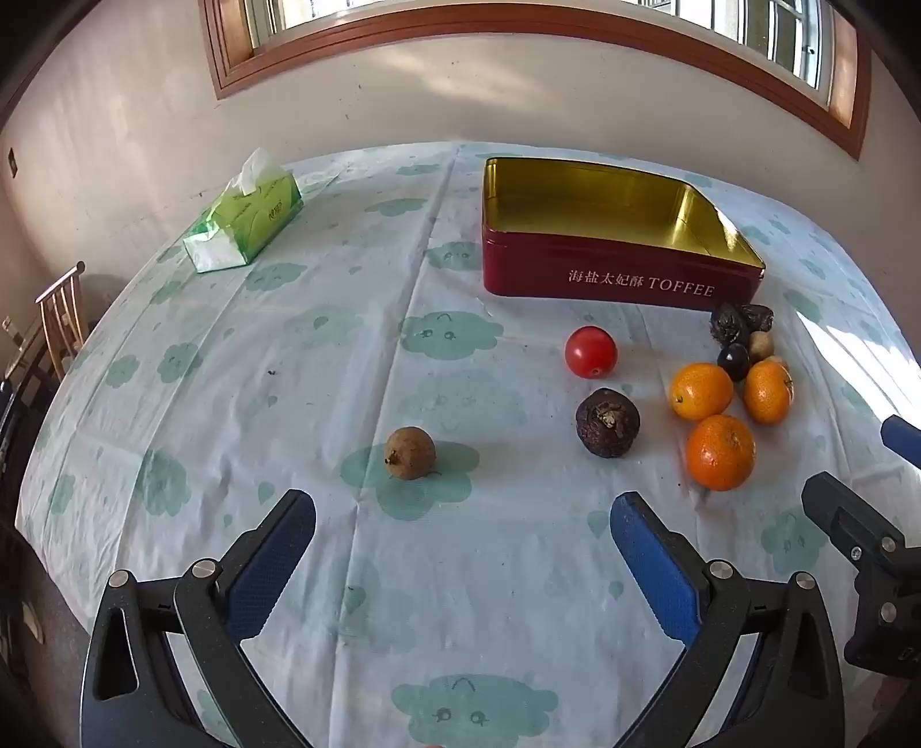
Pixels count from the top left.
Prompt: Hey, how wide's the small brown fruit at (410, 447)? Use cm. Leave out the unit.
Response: 2.4

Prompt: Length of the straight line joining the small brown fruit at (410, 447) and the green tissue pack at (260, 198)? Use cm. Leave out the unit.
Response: 34.6

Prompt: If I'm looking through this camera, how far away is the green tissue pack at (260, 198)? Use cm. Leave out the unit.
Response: 30.7

